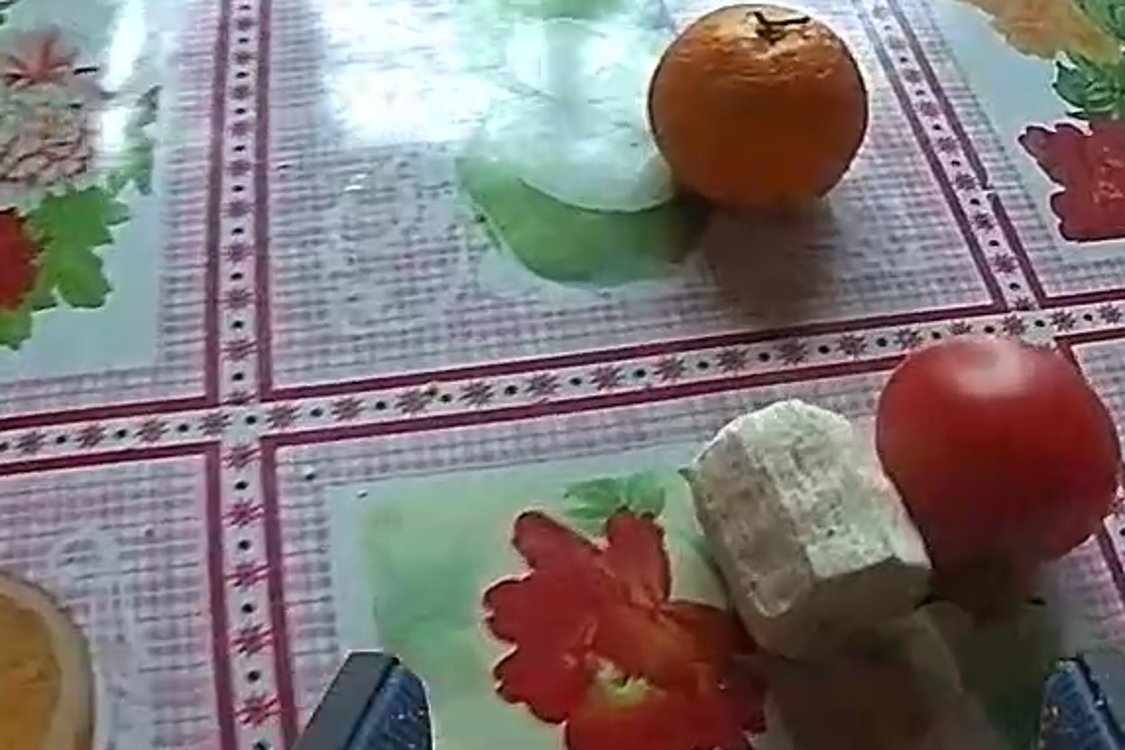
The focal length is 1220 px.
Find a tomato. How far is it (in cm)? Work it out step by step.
Pixel: (994, 430)
Edge pixels: (942, 342), (1058, 556)
Span in pixels = sqrt((1058 - 942)**2 + (556 - 342)**2) = 243 px
Physical span ~ 3.2 cm
Distance from the camera = focal length * physical span / span in pixels = 1220 * 3.2 / 243 = 16.1 cm
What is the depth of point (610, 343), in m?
0.181
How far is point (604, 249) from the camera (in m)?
0.191
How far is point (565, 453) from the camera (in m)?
0.169
